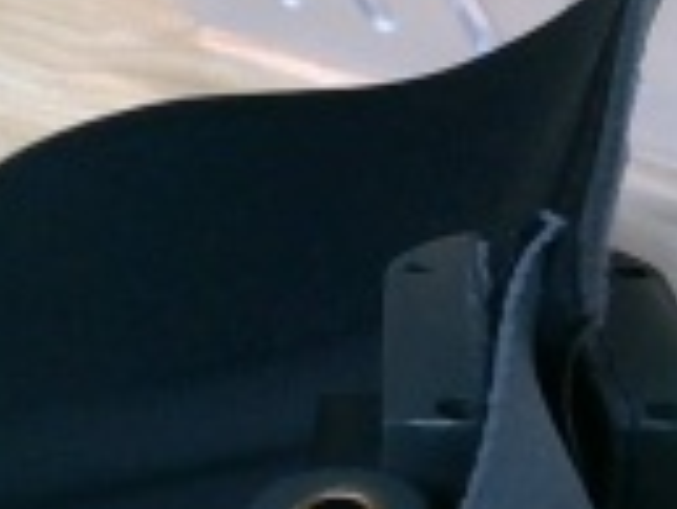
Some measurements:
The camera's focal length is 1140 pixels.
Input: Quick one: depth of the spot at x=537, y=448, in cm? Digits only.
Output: 8.4
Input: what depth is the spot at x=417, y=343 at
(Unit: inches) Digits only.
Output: 4.0
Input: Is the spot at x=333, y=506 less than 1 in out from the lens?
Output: No
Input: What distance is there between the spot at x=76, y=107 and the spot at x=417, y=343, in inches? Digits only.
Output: 12.6
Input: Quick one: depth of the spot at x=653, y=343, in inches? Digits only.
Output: 3.9
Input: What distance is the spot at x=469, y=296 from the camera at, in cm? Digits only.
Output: 11.5
